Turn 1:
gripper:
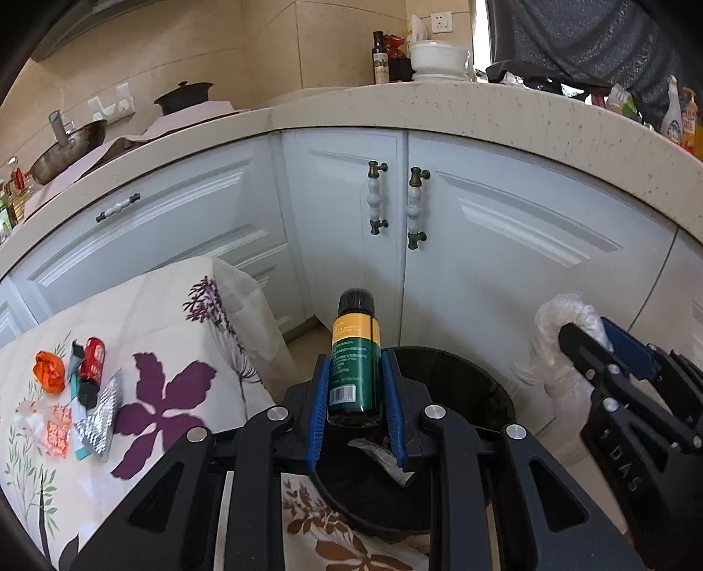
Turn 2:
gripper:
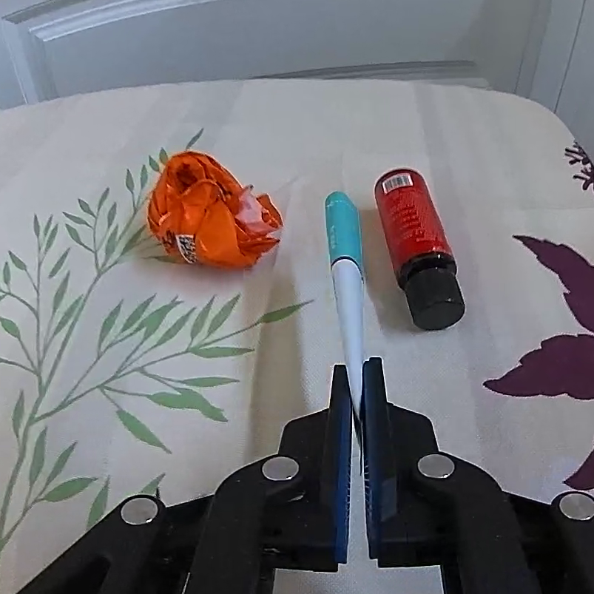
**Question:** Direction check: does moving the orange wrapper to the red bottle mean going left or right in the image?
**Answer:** right

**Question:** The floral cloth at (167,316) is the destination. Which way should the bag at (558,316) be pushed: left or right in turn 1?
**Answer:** left

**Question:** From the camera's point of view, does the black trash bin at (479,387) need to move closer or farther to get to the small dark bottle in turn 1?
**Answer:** closer

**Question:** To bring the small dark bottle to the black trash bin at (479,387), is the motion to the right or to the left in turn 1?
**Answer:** right

